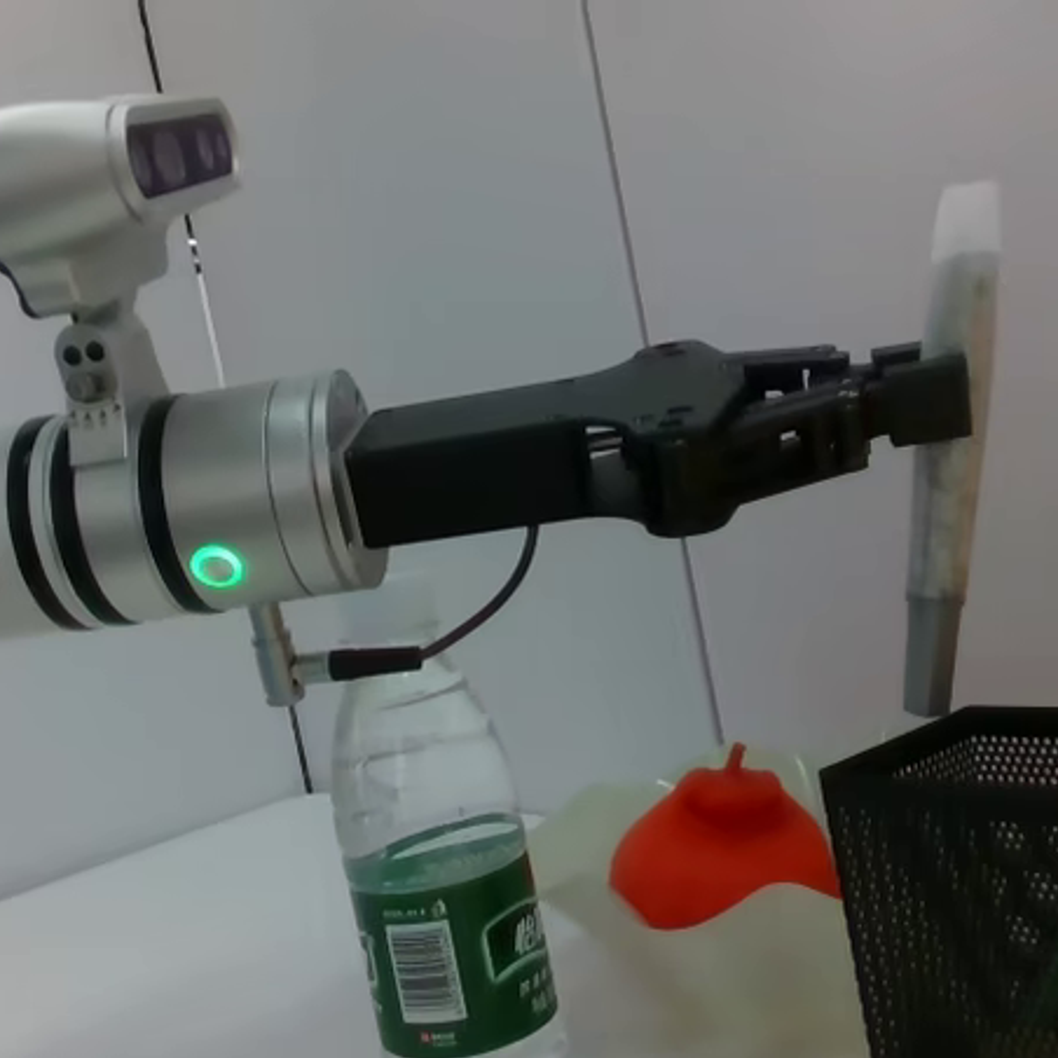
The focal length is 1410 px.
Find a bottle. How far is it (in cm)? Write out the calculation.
Position in the image: (429, 825)
Edges: (356, 914), (533, 879)
Size in pixels = sqrt((533 - 356)**2 + (914 - 879)**2) = 180 px
Physical size ~ 5.7 cm
Depth = focal length * physical size / size in pixels = 1410 * 5.7 / 180 = 44.6 cm
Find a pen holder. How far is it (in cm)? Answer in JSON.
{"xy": [1012, 853], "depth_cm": 33.0}
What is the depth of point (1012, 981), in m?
0.337
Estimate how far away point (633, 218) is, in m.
0.680
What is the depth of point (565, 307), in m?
0.725
